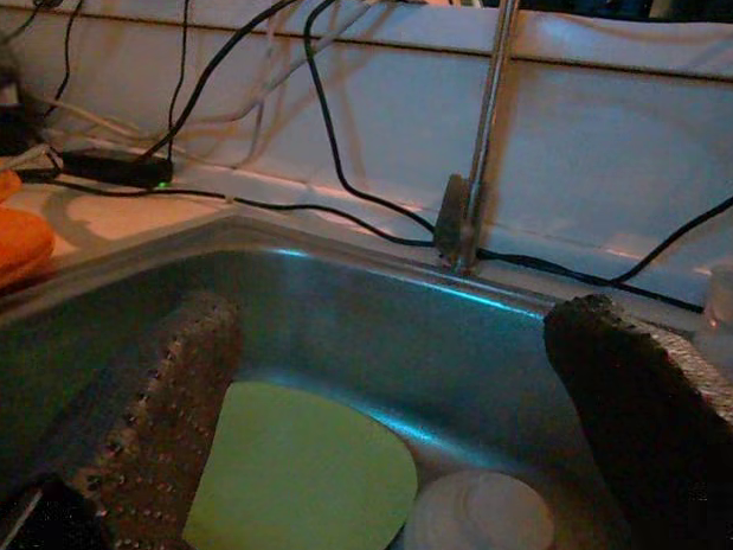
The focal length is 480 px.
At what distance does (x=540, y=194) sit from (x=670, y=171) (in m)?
0.11

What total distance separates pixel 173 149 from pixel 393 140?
309 mm

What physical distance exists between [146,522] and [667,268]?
478 millimetres

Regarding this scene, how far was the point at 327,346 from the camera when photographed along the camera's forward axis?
0.48 m

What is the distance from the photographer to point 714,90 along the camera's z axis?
37.4 centimetres

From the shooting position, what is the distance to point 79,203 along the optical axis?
532 mm

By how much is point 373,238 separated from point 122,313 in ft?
0.83

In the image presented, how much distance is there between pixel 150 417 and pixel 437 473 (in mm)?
415

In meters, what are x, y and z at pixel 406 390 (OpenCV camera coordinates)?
(0.038, 0.111, 0.462)

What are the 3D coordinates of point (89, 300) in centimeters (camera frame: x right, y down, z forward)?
(-21.5, 2.0, 36.6)

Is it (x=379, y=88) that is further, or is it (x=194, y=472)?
(x=379, y=88)

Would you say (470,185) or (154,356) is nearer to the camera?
(154,356)

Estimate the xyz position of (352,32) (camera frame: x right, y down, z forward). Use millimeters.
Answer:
(-14, -238, 463)

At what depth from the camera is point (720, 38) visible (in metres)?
0.35

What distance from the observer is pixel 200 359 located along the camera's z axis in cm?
7.9

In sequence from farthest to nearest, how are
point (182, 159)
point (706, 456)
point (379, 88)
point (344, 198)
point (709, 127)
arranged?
1. point (182, 159)
2. point (344, 198)
3. point (379, 88)
4. point (709, 127)
5. point (706, 456)

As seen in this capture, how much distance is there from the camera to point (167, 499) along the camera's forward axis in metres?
0.07

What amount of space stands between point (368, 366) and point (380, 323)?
0.05 meters

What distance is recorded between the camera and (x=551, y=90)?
0.42m

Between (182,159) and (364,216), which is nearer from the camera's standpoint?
(364,216)

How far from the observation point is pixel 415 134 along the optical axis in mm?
487

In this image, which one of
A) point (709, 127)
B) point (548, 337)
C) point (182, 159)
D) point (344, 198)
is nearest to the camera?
point (548, 337)

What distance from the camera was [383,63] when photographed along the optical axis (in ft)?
1.55
